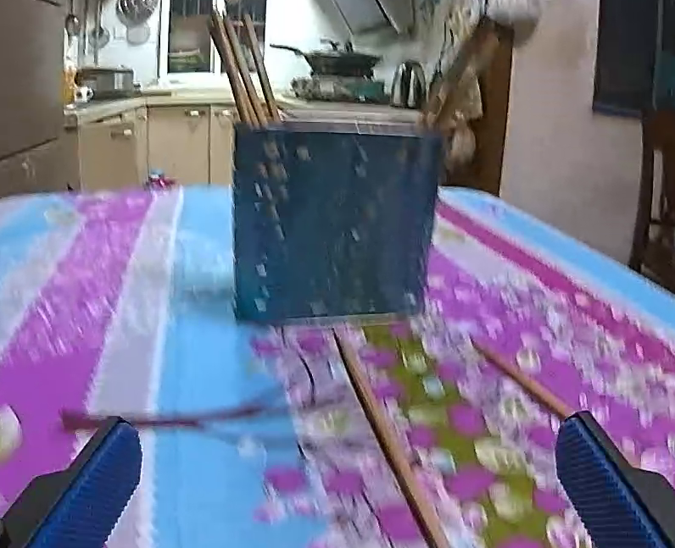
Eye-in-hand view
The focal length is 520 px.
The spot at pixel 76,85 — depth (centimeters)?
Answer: 262.0 cm.
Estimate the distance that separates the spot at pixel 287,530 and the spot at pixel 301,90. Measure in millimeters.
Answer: 2440 mm.
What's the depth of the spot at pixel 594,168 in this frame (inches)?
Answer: 66.8 in.
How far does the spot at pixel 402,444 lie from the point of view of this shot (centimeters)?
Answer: 25.4 cm.
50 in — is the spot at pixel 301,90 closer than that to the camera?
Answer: No.
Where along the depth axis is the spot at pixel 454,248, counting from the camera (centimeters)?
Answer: 54.7 cm.
